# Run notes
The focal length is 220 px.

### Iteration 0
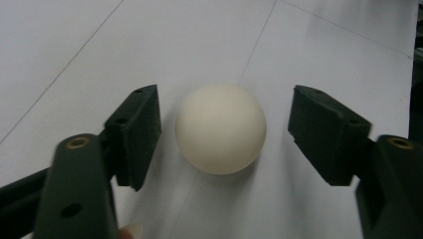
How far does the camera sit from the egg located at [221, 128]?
The distance from the camera to the egg located at [221, 128] is 0.080 metres.

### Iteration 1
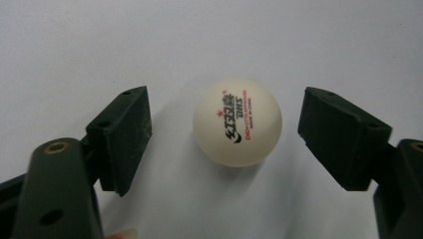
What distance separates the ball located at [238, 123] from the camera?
Along the camera's viewing axis, the ball located at [238, 123] is 0.079 metres out.
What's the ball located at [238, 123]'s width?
In reality, the ball located at [238, 123] is 0.037 metres wide.
